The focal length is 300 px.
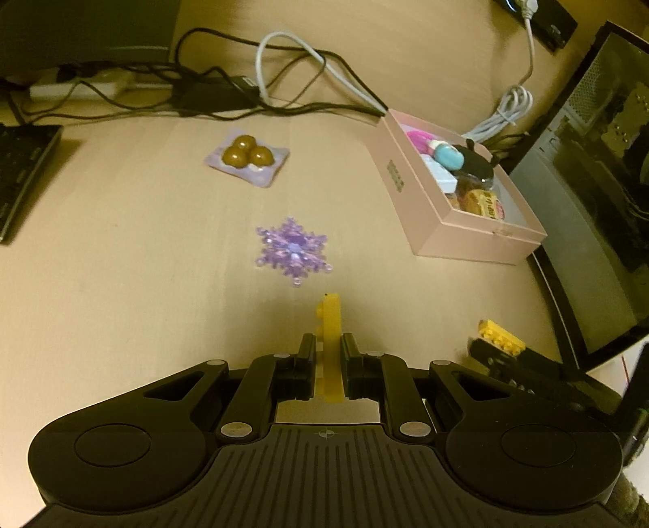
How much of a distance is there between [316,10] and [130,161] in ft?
0.974

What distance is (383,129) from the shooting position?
0.358 meters

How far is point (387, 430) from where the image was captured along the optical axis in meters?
0.061

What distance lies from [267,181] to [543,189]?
395mm

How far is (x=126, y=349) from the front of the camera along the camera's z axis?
0.517ft

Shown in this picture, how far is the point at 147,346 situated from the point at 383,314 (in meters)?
0.178

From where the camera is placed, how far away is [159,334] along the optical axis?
172 millimetres

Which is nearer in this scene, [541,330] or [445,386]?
[445,386]

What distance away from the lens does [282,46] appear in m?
0.327

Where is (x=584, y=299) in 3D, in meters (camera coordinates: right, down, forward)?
(0.335, 0.038, 0.288)

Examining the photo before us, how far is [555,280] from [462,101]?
31.5 centimetres

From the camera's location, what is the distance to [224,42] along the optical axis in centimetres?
31.1

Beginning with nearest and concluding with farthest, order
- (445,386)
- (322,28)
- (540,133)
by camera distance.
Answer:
(445,386) → (322,28) → (540,133)

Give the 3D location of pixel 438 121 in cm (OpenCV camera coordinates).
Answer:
(18.7, -24.9, 44.4)

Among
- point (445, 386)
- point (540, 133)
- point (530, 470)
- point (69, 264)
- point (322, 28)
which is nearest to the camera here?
point (530, 470)

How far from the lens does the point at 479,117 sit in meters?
0.431

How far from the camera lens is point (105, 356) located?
0.149m

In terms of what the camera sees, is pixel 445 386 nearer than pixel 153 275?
Yes

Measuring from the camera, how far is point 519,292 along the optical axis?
338 millimetres

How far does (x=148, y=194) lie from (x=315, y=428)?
0.247 metres

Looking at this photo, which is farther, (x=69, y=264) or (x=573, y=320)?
(x=573, y=320)

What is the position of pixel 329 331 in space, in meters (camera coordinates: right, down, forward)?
(0.001, 0.030, 0.148)

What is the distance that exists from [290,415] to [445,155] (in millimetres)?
312
